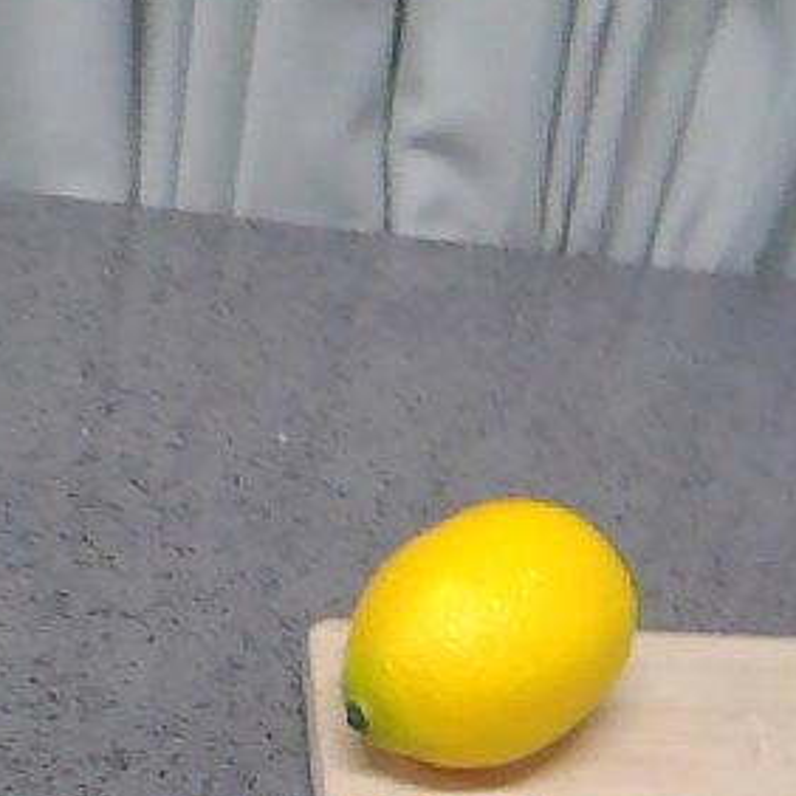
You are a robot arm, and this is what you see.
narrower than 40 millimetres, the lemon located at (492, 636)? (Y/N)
N.
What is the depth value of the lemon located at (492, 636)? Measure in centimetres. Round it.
I'd say 34 centimetres.
